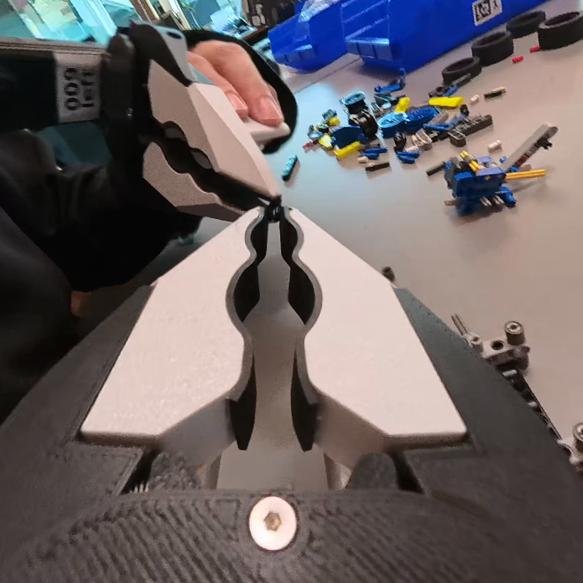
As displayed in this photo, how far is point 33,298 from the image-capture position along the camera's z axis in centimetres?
29.2

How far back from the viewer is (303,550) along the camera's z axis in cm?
5.1

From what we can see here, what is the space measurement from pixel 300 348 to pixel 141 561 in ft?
0.139

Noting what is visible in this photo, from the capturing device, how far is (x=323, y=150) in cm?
47.7

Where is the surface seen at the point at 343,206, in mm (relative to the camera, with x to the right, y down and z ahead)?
(48, -82, 362)

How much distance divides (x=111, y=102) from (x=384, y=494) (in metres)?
0.243

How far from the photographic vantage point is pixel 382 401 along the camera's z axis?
2.85 inches

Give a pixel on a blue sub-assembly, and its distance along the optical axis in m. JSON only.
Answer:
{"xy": [476, 178], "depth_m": 0.260}

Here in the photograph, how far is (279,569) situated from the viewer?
5.0cm

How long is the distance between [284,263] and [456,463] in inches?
10.78

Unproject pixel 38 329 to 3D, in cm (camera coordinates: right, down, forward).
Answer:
(-18.3, 2.5, 28.2)

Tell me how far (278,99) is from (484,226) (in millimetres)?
159

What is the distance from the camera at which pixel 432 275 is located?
9.95 inches

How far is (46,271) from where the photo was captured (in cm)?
32.2

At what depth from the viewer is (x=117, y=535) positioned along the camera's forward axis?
5.1 centimetres
